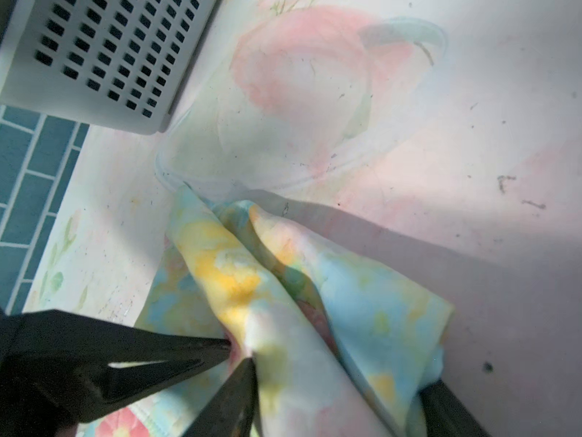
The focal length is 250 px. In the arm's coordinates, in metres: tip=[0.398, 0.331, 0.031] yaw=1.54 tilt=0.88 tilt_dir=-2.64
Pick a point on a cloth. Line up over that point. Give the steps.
Cloth: pixel (337, 326)
Spot straight below the gripper: (324, 368)
Gap right in the image ≈ 0.009 m
Gap up in the image ≈ 0.015 m
Image right, in the arm's axes = (cos(yaw), sin(yaw)) = (cos(1.54), sin(1.54)) = (0.031, 1.000)
Image up, in the arm's axes = (-sin(yaw), cos(yaw)) = (-1.000, 0.031)
Move = gap right × image right + gap up × image up = 0.009 × (0.031, 1.000) + 0.015 × (-1.000, 0.031) = (-0.015, 0.009) m
Goal = tip + move = (0.398, 0.331) + (-0.015, 0.009) = (0.383, 0.340) m
Distance to move = √((-0.015)² + 0.009²) = 0.017 m
Lined up to begin with (within 0.02 m)? 0.017 < 0.02, so yes
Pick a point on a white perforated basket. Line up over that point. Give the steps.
White perforated basket: pixel (92, 59)
Spot straight below the gripper: (324, 368)
Gap right in the image ≈ -0.175 m
Gap up in the image ≈ 0.191 m
Image right, in the arm's axes = (cos(yaw), sin(yaw)) = (cos(1.54), sin(1.54)) = (0.031, 1.000)
Image up, in the arm's axes = (-sin(yaw), cos(yaw)) = (-1.000, 0.031)
Move = gap right × image right + gap up × image up = -0.175 × (0.031, 1.000) + 0.191 × (-1.000, 0.031) = (-0.196, -0.169) m
Goal = tip + move = (0.398, 0.331) + (-0.196, -0.169) = (0.202, 0.162) m
Distance to move = √((-0.196)² + (-0.169)²) = 0.259 m
Lined up to begin with (within 0.02 m)? 0.259 ≥ 0.02, so no
